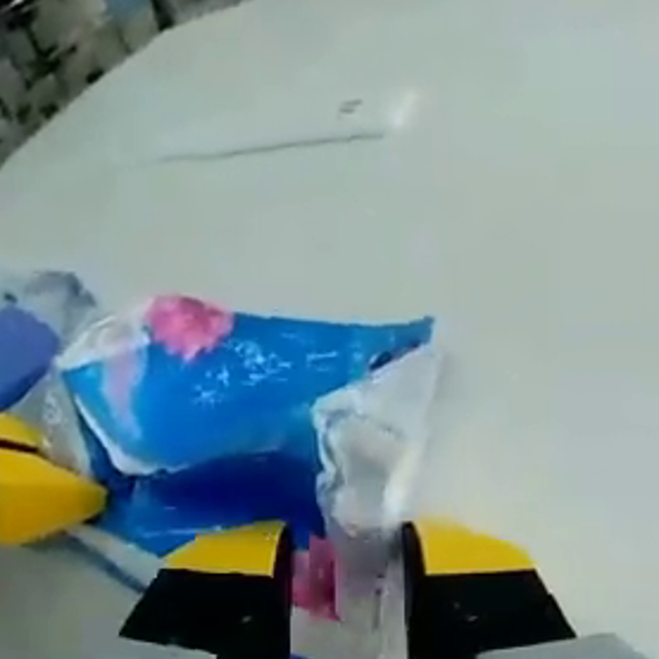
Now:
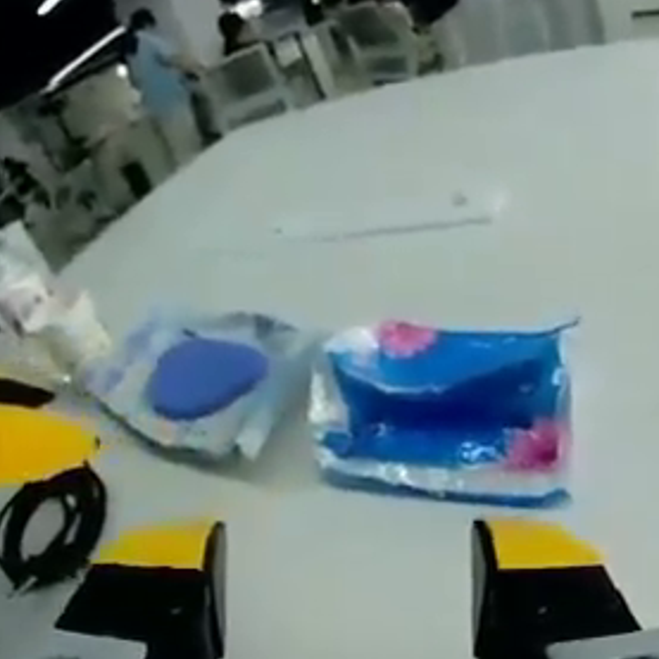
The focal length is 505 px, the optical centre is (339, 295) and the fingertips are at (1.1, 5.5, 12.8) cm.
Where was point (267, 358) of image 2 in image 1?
[60, 340]
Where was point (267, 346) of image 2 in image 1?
[65, 323]
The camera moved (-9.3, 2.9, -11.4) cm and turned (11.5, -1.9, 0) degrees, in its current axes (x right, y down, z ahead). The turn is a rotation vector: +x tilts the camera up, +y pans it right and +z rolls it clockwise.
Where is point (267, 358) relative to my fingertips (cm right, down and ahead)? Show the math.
Match in image 1: (60, 340)
Lens distortion: too large to triangulate
Depth by eye ≈ 34.5 cm
Right of the camera = (x − centre x) × depth / focal length = (267 − 339) × 34.5 / 505 = -4.9 cm
Down from the camera = (y − centre y) × depth / focal length = (358 − 295) × 34.5 / 505 = 4.3 cm
Offset = (right, down, depth) − fingertips = (-4.9, 4.3, 34.5) − (1.1, 5.5, 12.8) = (-6.0, -1.2, 21.7) cm
Between the fingers? no
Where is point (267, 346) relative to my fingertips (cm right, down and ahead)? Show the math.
Match in image 1: (65, 323)
Lens distortion: too large to triangulate
Depth by eye ≈ 35.9 cm
Right of the camera = (x − centre x) × depth / focal length = (267 − 339) × 35.9 / 505 = -5.1 cm
Down from the camera = (y − centre y) × depth / focal length = (346 − 295) × 35.9 / 505 = 3.6 cm
Offset = (right, down, depth) − fingertips = (-5.1, 3.6, 35.9) − (1.1, 5.5, 12.8) = (-6.2, -1.9, 23.1) cm
Between the fingers? no
